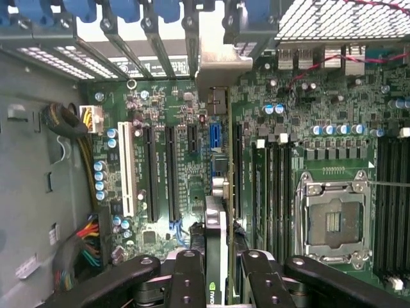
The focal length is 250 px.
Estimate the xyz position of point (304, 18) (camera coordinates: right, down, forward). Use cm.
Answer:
(6.3, -8.8, 15.8)

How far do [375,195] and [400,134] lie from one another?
63mm

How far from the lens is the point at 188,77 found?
0.230 meters

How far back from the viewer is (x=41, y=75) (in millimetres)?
173

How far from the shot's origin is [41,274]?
167 mm

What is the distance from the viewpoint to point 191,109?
0.774ft

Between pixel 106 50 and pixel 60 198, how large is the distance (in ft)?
0.388

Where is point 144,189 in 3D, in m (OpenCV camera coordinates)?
(-0.057, 0.032, 0.241)

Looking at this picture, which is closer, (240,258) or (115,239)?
(240,258)

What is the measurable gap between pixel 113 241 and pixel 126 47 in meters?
0.180

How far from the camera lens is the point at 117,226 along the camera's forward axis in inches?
9.29

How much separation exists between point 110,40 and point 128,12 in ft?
0.084

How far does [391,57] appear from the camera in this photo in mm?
228

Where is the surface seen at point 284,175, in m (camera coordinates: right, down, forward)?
(0.077, 0.018, 0.242)

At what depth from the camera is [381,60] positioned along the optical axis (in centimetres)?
23.1

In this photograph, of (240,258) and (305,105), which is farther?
(305,105)

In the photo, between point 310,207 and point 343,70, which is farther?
point 310,207

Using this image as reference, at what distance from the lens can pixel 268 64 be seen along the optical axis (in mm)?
223

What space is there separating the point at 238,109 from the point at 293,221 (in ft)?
0.402

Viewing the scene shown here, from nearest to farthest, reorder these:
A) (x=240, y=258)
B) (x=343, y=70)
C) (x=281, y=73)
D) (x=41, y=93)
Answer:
(x=240, y=258), (x=41, y=93), (x=343, y=70), (x=281, y=73)

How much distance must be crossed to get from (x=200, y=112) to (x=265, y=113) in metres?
0.061

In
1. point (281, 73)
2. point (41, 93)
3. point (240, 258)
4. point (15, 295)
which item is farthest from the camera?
point (281, 73)

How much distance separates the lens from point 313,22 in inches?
6.54
